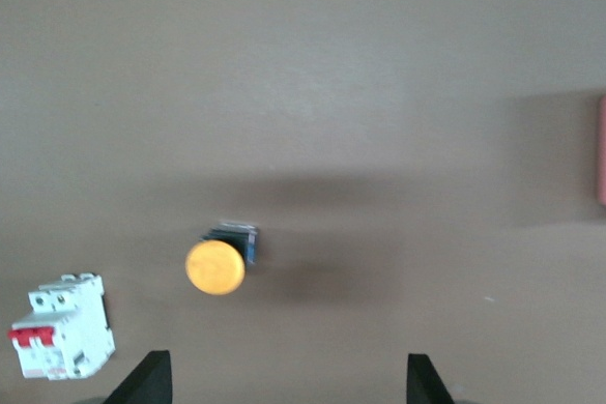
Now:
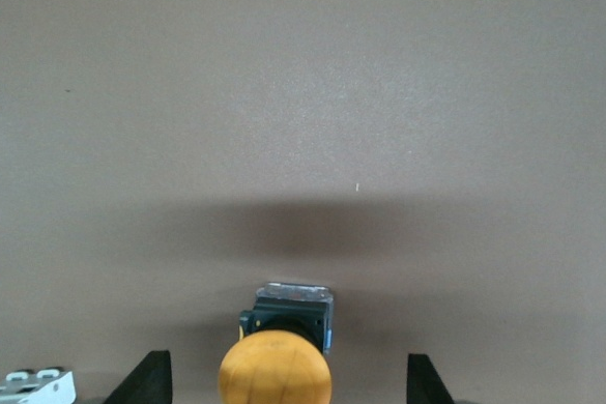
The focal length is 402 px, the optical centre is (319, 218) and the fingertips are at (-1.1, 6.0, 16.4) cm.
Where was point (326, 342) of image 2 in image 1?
[250, 255]
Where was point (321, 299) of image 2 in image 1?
[247, 231]
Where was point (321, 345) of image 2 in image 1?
[243, 253]
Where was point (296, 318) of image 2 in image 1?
[230, 239]
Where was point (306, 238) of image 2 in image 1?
[241, 197]
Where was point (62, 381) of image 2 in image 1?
[96, 281]
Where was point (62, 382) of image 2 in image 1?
[96, 282]
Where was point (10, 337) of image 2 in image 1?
[62, 254]
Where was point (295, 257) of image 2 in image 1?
[236, 208]
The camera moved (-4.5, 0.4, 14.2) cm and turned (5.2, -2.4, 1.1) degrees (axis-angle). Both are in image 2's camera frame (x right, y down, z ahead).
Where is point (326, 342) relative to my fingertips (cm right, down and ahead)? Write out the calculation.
Match in image 1: (250, 255)
Lens distortion: small
Without the rotation = (250, 255) rotated by (-5.2, 2.4, -1.1) degrees = (268, 293)
Parallax in x = 268 − 326 = -58 px
Pixels from centre = 268 − 319 = -51 px
Depth = (focal length × move right − pixels from centre × move ahead) / parallax = (402 × (-4.5) − (-51) × 14.2) / (-58) = (-1809 − (-724.2)) / (-58) = -1084.8 / (-58) = 18.7 cm
Right of the camera = (x − centre x) × depth / focal length = (326 − 319) × 18.7 / 402 = 0.3 cm
Down from the camera = (y − centre y) × depth / focal length = (342 − 218) × 18.7 / 402 = 5.8 cm
From the fingertips = (right, down, depth) − fingertips = (0.3, 5.8, 18.7) − (-1.1, 6.0, 16.4) = (1.4, -0.2, 2.3) cm
If I closed now, would that point be between the fingertips? no
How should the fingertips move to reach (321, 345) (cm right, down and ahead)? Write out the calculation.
Match in image 1: (243, 253)
Lens distortion: small
Without the rotation = (243, 253) rotated by (-5.2, 2.4, -1.1) degrees = (261, 291)
Parallax in x = 261 − 321 = -60 px
Pixels from centre = 261 − 319 = -58 px
Depth = (focal length × move right − pixels from centre × move ahead) / parallax = (402 × (-4.5) − (-58) × 14.2) / (-60) = (-1809 − (-823.6)) / (-60) = -985.4 / (-60) = 16.4 cm
Right of the camera = (x − centre x) × depth / focal length = (321 − 319) × 16.4 / 402 = 0.1 cm
Down from the camera = (y − centre y) × depth / focal length = (345 − 218) × 16.4 / 402 = 5.2 cm
From the fingertips = (right, down, depth) − fingertips = (0.1, 5.2, 16.4) − (-1.1, 6.0, 16.4) = (1.2, -0.8, 0.0) cm
If I closed now, would that point be between the fingertips? yes
